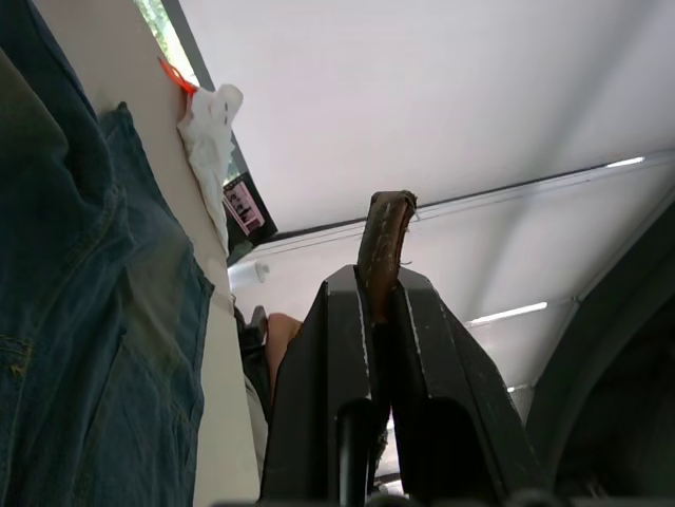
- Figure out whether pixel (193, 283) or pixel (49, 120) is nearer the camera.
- Pixel (49, 120) is nearer the lens.
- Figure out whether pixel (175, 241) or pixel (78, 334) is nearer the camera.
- Pixel (78, 334) is nearer the lens.
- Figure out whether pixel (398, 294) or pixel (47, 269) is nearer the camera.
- Pixel (398, 294) is nearer the lens.
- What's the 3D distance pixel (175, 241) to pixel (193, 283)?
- I'd say 75mm.
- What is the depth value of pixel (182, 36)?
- Somewhere near 800mm.
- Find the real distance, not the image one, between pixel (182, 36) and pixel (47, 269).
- About 725mm apart.
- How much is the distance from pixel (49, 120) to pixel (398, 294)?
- About 253mm.
